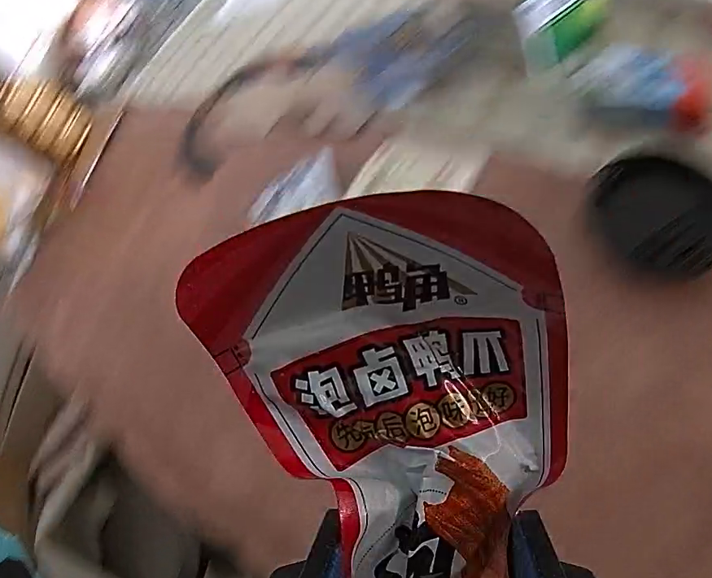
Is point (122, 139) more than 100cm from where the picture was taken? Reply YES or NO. NO.
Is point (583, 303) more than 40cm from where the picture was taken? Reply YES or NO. NO.
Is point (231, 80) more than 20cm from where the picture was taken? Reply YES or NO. YES.
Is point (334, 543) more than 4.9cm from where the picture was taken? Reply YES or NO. YES.
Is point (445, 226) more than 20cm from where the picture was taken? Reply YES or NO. NO.
